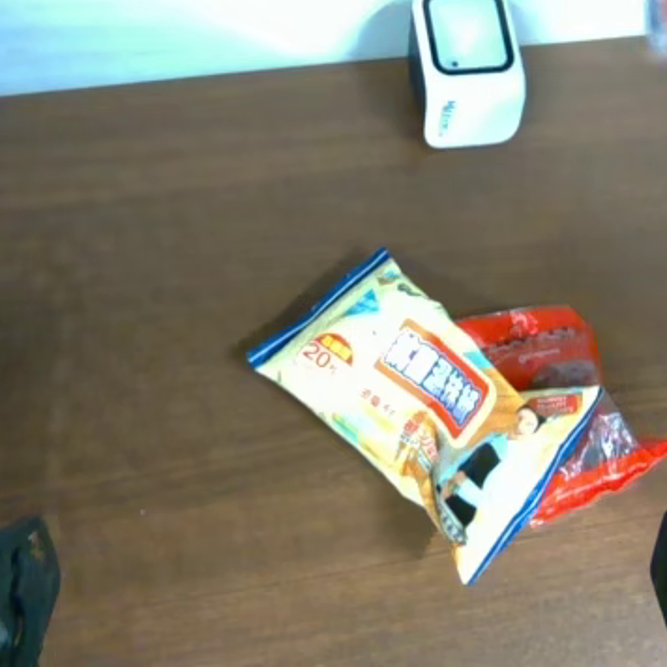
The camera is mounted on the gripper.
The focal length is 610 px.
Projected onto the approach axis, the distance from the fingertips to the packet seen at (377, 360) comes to 0.28 m.
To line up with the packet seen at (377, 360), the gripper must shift right.
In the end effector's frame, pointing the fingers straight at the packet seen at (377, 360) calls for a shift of 0.01 m right and 0.12 m down.
